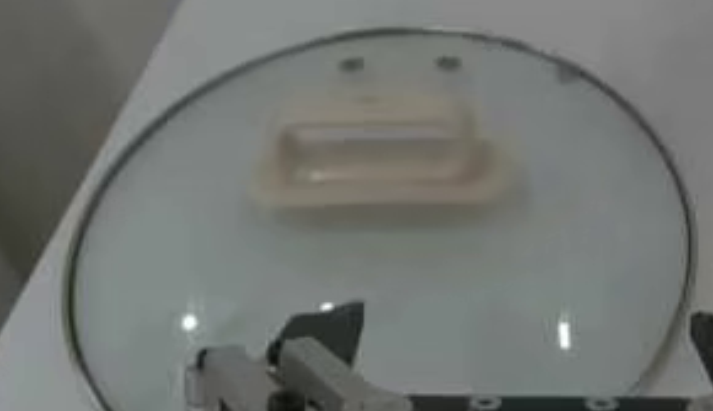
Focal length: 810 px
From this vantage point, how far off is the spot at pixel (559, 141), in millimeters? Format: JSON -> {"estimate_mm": 393}
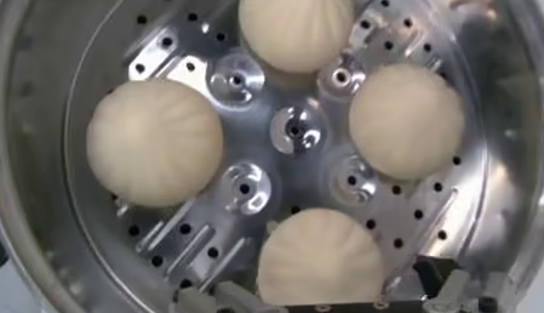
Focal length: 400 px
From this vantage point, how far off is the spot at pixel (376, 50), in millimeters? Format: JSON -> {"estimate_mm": 279}
